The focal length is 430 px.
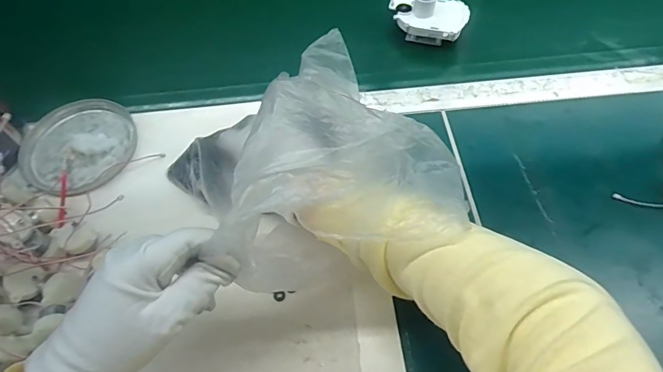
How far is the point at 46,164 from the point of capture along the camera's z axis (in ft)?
1.514

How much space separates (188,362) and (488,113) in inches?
16.12

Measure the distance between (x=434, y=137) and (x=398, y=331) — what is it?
0.170m

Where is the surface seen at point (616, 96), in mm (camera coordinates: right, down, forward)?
(328, -103, 509)

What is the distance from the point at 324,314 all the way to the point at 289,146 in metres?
0.164

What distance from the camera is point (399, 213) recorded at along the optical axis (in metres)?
0.302

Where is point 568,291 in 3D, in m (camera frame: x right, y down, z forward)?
(0.131, 0.059, 0.245)

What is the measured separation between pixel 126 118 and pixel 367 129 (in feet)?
1.102

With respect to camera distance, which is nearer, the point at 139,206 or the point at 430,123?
the point at 139,206

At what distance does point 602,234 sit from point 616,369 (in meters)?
0.241

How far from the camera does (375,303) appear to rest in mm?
381

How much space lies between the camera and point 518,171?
45.5 centimetres

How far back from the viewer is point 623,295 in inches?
15.11

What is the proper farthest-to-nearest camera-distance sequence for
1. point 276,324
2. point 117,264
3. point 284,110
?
point 276,324, point 284,110, point 117,264

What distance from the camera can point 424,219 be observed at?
290mm

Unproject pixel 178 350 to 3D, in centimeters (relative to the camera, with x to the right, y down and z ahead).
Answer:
(-12.8, 13.7, 35.0)

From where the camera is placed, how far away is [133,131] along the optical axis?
19.23 inches

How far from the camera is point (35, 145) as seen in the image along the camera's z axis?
473mm

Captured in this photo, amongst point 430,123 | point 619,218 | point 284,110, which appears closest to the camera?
point 284,110

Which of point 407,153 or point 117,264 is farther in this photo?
point 407,153

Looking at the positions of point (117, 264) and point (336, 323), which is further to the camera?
point (336, 323)

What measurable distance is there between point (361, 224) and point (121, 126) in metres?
0.348

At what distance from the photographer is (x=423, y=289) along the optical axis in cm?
28.9
